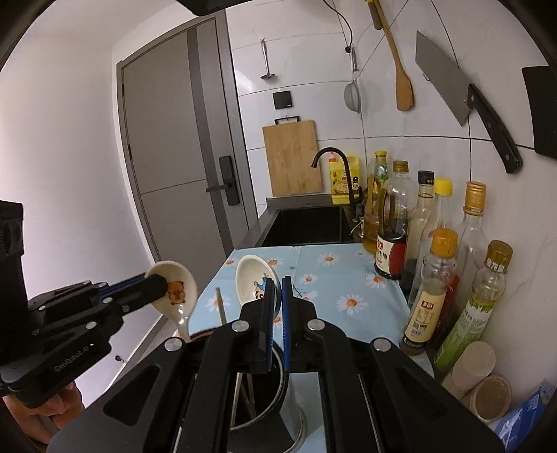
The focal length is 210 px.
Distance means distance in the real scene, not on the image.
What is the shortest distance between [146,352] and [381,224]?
1792mm

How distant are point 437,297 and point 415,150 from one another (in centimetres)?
35.1

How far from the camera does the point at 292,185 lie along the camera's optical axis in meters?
1.06

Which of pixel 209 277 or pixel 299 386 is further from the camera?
pixel 209 277

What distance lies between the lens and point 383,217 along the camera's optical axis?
16.20 inches

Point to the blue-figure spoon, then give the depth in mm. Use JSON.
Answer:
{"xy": [252, 279], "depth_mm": 140}

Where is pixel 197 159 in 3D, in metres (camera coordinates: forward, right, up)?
(1.133, -0.457, 0.419)

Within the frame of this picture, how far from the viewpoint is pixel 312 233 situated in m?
1.05

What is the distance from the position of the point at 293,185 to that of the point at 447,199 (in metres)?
0.86

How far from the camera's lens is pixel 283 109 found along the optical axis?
0.93m

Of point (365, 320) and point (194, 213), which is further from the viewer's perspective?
point (194, 213)

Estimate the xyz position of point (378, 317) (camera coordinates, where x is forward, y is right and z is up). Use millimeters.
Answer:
(341, 190, -159)

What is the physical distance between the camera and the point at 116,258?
3.848 ft

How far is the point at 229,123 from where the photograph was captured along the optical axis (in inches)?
39.87

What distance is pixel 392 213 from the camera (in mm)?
405

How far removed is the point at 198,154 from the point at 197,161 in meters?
0.04

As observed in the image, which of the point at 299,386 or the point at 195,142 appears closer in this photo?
the point at 299,386

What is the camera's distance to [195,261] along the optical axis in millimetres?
1425
